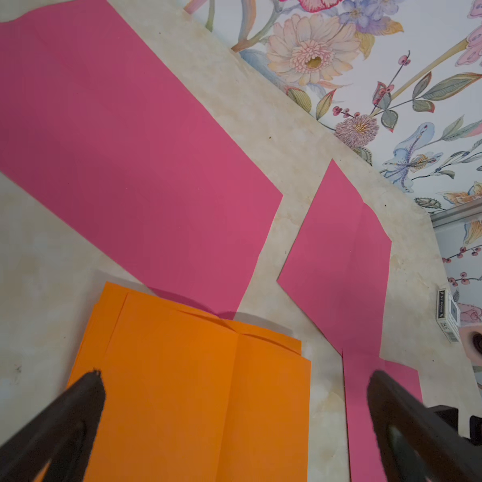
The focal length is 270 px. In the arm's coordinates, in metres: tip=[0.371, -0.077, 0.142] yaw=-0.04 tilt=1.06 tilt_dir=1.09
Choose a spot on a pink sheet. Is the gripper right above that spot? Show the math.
Pink sheet: pixel (51, 89)
Going straight down, the gripper lands at: (126, 379)
Offset right in the picture: about -0.095 m
Offset up in the picture: about 0.203 m
Picture right, in the arm's axes = (cos(yaw), sin(yaw)) = (cos(-0.04), sin(-0.04)) = (0.999, -0.040)
Picture up, in the arm's axes = (-sin(yaw), cos(yaw)) = (0.040, 0.999)
Move = offset right * picture right + offset up * picture up = -0.095 * (0.999, -0.040) + 0.203 * (0.040, 0.999) = (-0.087, 0.207) m
Goal = tip + move = (0.371, -0.077) + (-0.087, 0.207) = (0.284, 0.130) m
Distance to move = sqrt((-0.087)^2 + 0.207^2) = 0.225 m
Lined up (within 0.02 m)? 0.225 >= 0.02, so no
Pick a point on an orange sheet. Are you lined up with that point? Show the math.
Orange sheet: pixel (206, 415)
Going straight down, the gripper lands at: (126, 379)
Offset right in the picture: about 0.064 m
Offset up in the picture: about -0.024 m
Picture right, in the arm's axes = (cos(yaw), sin(yaw)) = (cos(-0.04), sin(-0.04)) = (0.999, -0.040)
Picture up, in the arm's axes = (-sin(yaw), cos(yaw)) = (0.040, 0.999)
Move = offset right * picture right + offset up * picture up = 0.064 * (0.999, -0.040) + (-0.024) * (0.040, 0.999) = (0.063, -0.027) m
Goal = tip + move = (0.371, -0.077) + (0.063, -0.027) = (0.434, -0.104) m
Distance to move = sqrt(0.063^2 + (-0.027)^2) = 0.069 m
Lined up (within 0.02 m)? 0.069 >= 0.02, so no
